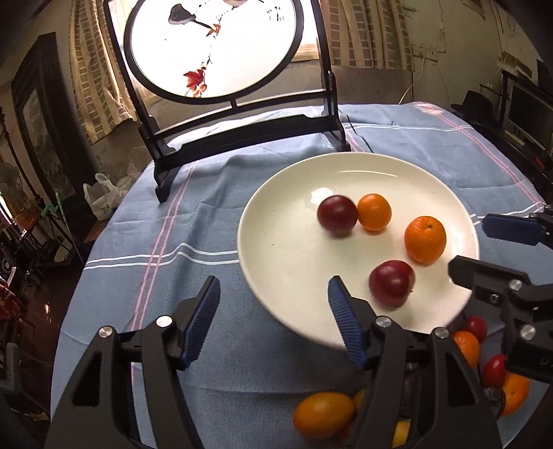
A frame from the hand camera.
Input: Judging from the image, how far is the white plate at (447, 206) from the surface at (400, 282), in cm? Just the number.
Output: 14.2
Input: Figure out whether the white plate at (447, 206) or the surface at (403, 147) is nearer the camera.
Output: white plate at (447, 206)
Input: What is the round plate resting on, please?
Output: A blue cloth with stripes
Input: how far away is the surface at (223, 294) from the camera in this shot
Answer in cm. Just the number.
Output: 20.0
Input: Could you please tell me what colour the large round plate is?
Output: The large round plate is white.
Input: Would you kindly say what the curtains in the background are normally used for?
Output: Curtains are normally used to cover a window and keep out light.
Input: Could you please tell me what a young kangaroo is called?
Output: A young kangaroo is called a joey.
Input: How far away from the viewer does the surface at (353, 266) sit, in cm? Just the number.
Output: 19.0
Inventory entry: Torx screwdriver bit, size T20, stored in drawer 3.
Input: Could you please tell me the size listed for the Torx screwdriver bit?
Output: T20
